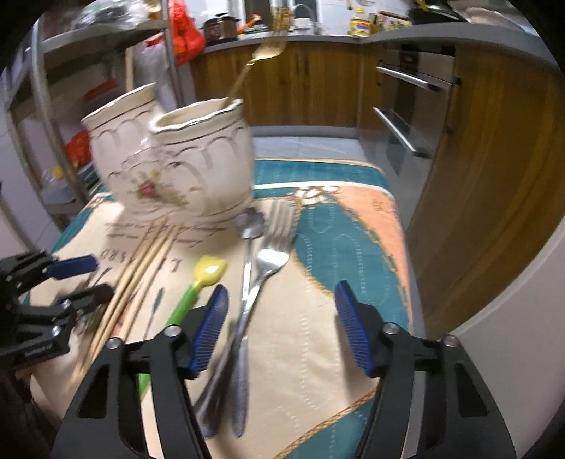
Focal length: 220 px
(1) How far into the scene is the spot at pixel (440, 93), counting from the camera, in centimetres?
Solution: ~35.7 centimetres.
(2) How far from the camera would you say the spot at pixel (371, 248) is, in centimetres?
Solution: ~16.2 centimetres.
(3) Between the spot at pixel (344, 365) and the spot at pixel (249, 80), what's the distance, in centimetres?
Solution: ~161.5 centimetres.
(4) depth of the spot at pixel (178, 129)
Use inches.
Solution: ~4.9 inches.
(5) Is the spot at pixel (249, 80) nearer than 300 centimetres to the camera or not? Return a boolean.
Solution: True
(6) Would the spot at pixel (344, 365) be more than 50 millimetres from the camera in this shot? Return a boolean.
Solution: True
